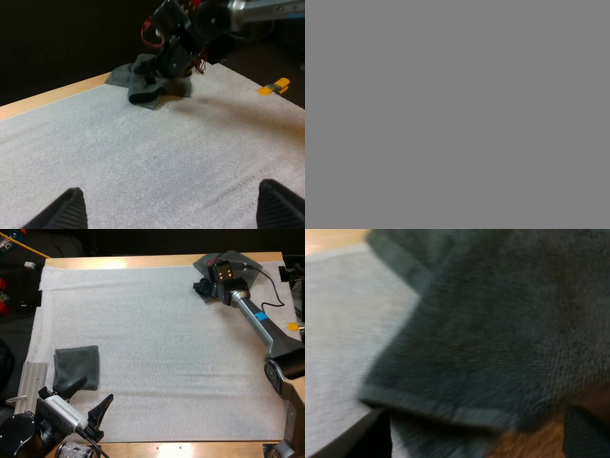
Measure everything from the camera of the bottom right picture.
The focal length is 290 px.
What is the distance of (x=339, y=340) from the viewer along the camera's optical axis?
176mm

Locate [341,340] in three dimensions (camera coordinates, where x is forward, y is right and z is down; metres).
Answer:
(0.176, -0.072, -0.004)

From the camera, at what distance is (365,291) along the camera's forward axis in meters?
0.182

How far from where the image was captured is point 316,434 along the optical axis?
162 millimetres

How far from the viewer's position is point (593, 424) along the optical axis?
108 mm

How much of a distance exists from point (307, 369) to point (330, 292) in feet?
0.163

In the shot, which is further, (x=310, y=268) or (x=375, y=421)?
(x=310, y=268)

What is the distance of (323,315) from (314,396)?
0.162ft

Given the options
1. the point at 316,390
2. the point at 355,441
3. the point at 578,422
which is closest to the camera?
the point at 355,441

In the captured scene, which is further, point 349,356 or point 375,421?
point 349,356

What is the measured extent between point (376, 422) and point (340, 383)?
0.294ft

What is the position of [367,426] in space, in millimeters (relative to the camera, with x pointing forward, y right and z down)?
(88, -28, 24)

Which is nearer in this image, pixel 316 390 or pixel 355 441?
pixel 355 441

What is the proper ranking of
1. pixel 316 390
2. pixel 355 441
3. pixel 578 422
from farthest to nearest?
1. pixel 316 390
2. pixel 578 422
3. pixel 355 441

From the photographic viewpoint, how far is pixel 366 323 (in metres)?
0.176

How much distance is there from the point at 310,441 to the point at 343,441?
0.311 feet

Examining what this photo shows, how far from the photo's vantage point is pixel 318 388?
16.6cm

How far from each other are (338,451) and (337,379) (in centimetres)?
10.2

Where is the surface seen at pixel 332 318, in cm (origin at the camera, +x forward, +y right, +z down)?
(17.9, -7.9, -1.8)

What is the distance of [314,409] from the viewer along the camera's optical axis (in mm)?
163

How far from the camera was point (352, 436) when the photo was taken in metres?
0.083

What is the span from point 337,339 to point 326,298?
2.8 cm

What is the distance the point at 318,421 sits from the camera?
0.160 metres
